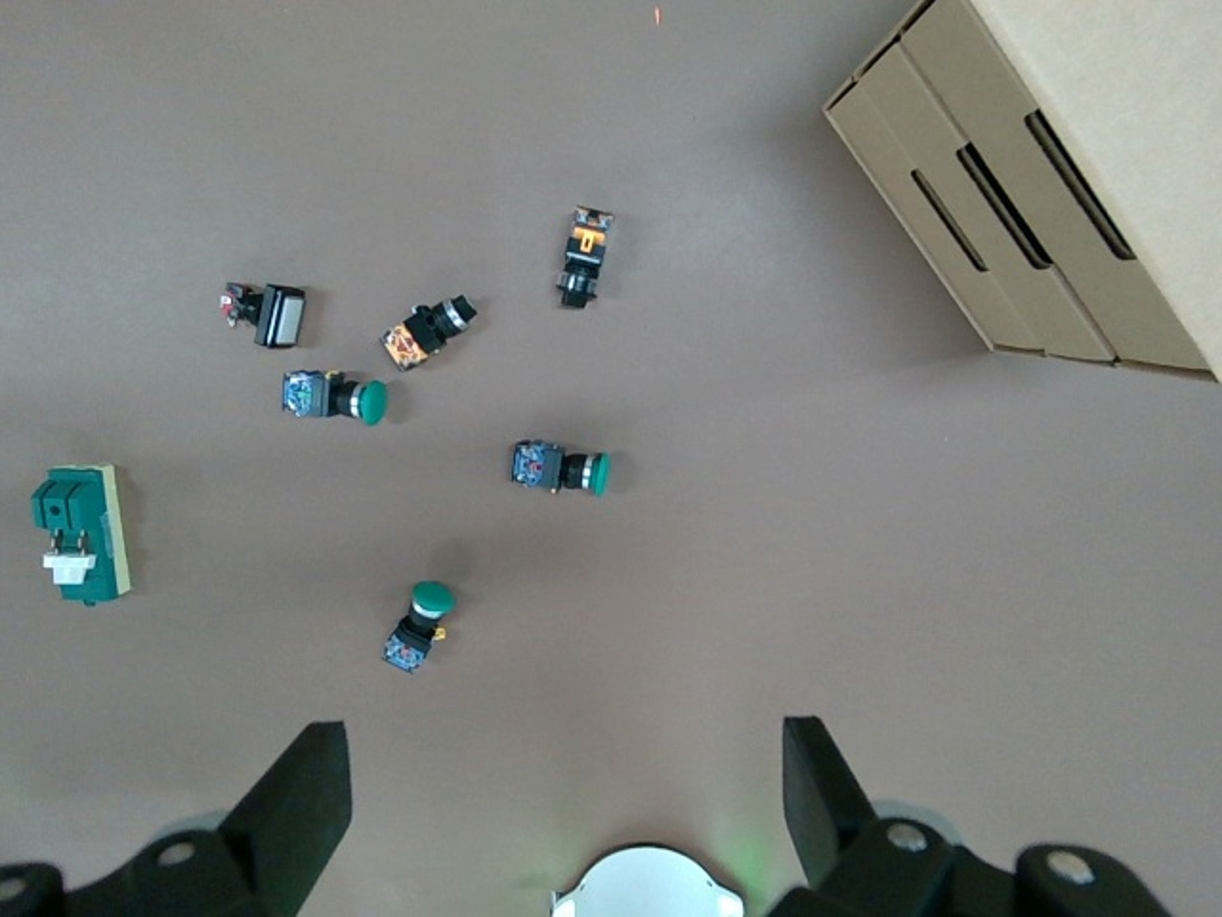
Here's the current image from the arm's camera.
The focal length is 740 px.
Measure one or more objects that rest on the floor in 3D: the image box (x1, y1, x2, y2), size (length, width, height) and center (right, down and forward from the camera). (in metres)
1. small black device: [556, 206, 613, 308], [0.075, 0.031, 0.036], [-0.021, -0.159, 0.587] m
2. small black device: [220, 283, 306, 348], [0.066, 0.047, 0.032], [-0.286, -0.118, 0.608] m
3. blue bottle with teal cap: [384, 581, 456, 672], [0.080, 0.039, 0.031], [-0.168, 0.147, 0.659] m

